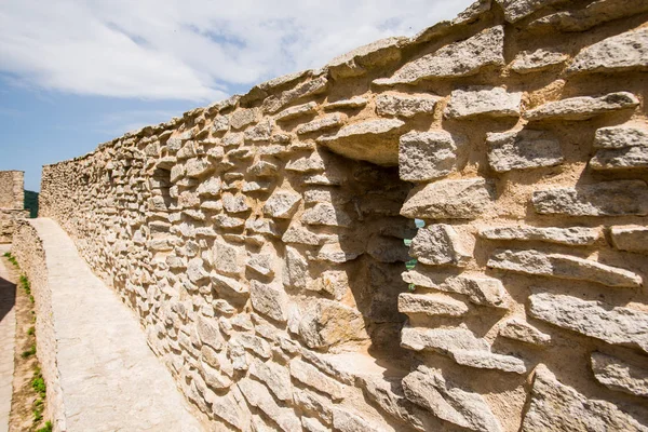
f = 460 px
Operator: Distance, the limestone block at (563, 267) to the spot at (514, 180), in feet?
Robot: 0.9 ft
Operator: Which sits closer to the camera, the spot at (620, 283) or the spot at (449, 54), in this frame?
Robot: the spot at (620, 283)
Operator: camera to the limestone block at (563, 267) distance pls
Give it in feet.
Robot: 3.7 ft
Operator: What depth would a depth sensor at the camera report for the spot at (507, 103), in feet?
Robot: 4.0 ft
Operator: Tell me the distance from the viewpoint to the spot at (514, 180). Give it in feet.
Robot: 4.1 ft
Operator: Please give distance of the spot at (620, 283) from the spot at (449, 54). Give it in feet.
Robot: 2.5 ft
